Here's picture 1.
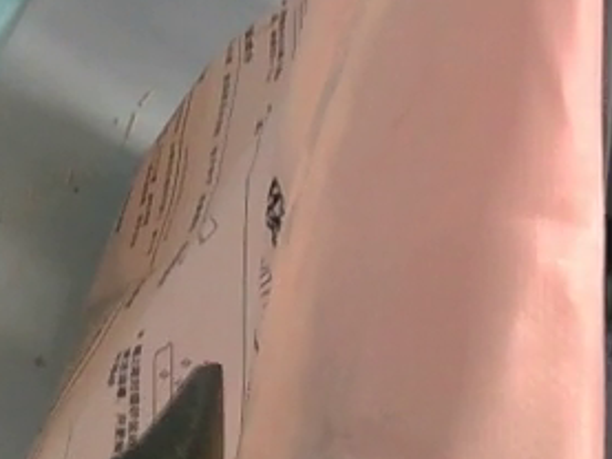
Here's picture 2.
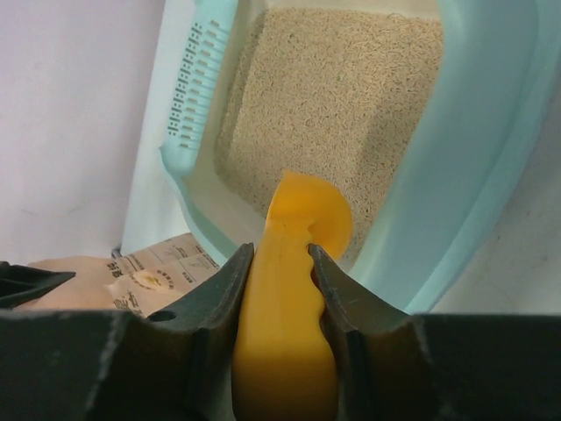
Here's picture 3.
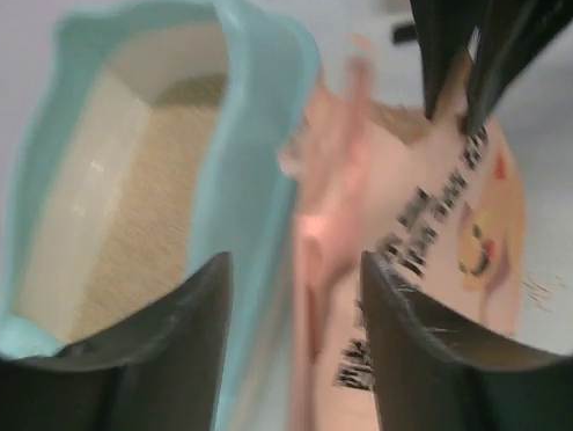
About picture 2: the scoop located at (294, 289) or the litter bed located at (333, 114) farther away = The litter bed
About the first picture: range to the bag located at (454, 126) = 0.102 m
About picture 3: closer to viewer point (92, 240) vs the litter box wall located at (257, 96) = The litter box wall located at (257, 96)
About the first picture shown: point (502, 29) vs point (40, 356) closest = Point (502, 29)
